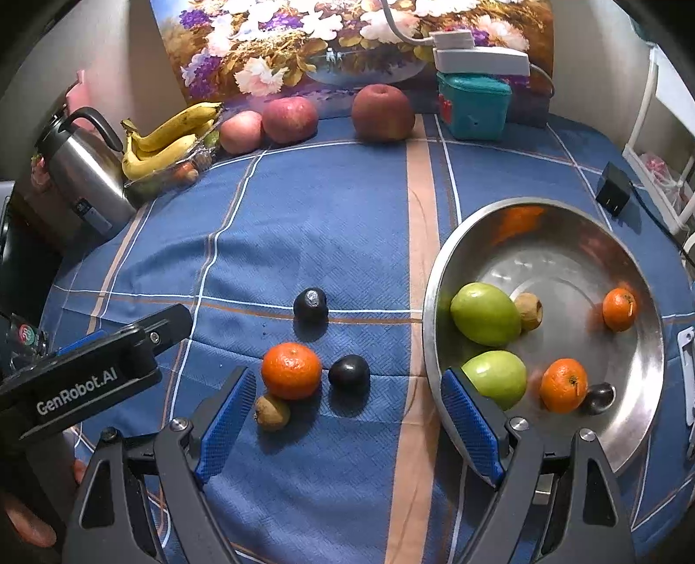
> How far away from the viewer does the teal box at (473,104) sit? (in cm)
Its depth is about 23.5 centimeters.
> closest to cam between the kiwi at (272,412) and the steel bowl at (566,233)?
The kiwi is the nearer one.
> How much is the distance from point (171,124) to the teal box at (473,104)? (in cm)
Looks like 41.8 centimeters.
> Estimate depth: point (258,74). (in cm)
It's about 30.1 centimeters away.
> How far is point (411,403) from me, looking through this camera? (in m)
Point (411,403) sits about 0.157 meters away.
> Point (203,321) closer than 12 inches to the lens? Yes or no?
yes
